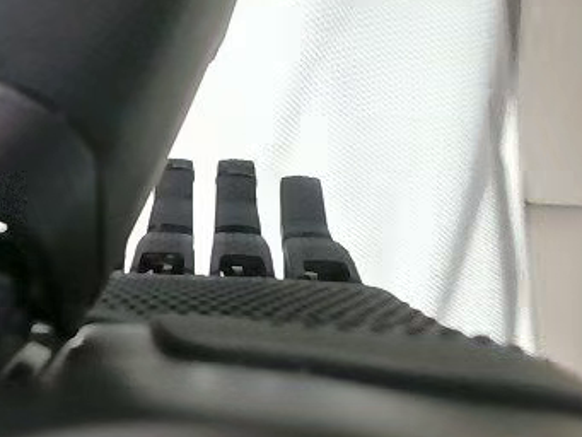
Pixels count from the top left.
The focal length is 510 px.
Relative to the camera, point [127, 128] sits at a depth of 5.5 cm.
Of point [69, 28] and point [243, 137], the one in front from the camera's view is point [69, 28].
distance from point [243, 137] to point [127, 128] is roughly 31.0 cm
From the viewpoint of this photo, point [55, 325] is 5.3 cm away.
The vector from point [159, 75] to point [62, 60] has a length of 1.4 cm.
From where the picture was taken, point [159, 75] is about 5.8 cm away.
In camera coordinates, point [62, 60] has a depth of 4.7 cm.
